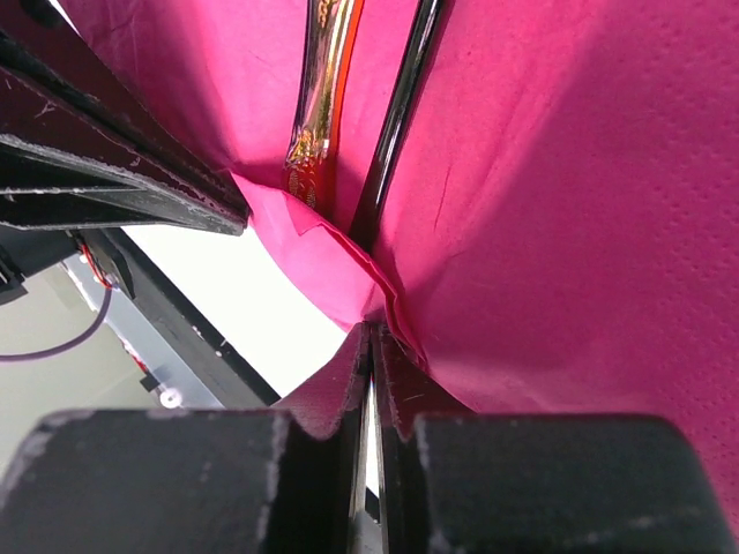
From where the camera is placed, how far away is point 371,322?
0.14 metres

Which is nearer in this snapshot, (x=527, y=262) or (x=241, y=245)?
(x=527, y=262)

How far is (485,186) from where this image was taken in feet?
0.29

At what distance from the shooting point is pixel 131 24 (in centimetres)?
14.5

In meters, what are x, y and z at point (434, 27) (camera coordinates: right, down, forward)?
(0.010, -0.043, 0.076)

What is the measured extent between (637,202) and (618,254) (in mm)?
10

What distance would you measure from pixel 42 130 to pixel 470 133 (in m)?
0.11

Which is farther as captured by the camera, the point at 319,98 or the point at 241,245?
the point at 241,245

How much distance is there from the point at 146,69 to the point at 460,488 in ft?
0.57

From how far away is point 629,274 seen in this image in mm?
77

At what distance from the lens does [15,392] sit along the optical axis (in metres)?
1.33

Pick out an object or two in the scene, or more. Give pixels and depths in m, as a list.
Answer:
- shiny utensil [320,92]: 0.105 m
- dark utensil [398,117]: 0.092 m
- napkin [566,207]: 0.078 m

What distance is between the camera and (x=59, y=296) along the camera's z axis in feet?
4.60

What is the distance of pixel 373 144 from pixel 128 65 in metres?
0.11

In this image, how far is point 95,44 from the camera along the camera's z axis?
15.5cm

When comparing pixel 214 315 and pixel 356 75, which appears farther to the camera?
pixel 214 315

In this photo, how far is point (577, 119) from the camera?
0.227ft

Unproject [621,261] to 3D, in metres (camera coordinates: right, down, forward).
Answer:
(0.042, -0.003, 0.077)
